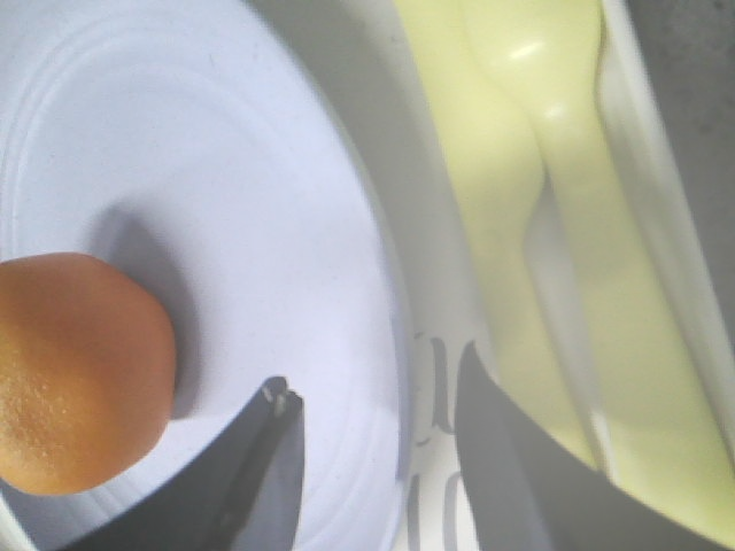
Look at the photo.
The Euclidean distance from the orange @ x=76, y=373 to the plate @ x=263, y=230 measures 65 mm.
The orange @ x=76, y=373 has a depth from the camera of 156 mm.
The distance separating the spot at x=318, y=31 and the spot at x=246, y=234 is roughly 63 mm.
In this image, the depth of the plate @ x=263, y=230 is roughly 171 mm.
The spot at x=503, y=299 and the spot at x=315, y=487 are 90 mm apart.
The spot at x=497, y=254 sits 129 mm from the camera.
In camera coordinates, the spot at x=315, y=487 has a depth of 177 mm.
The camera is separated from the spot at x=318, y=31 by 149 mm.
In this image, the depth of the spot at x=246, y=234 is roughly 176 mm.
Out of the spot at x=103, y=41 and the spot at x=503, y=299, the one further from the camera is the spot at x=103, y=41.
